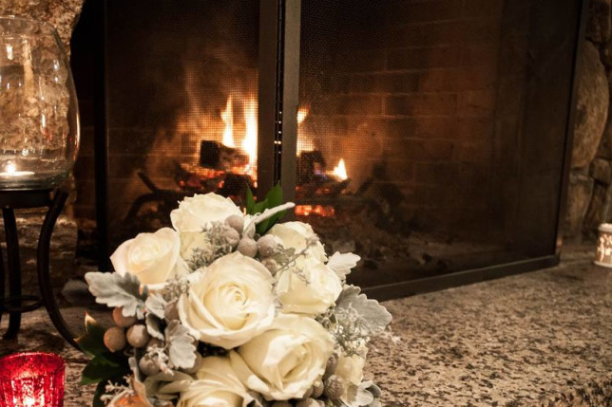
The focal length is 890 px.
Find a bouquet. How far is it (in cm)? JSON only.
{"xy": [229, 341], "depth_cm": 66.1}
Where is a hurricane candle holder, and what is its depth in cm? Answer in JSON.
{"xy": [10, 153], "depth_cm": 85.4}
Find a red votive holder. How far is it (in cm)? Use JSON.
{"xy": [29, 397], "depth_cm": 70.8}
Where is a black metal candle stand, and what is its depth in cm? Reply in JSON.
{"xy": [13, 268], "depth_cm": 87.9}
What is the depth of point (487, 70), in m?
1.220
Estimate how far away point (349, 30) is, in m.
1.019
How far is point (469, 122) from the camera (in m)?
1.213
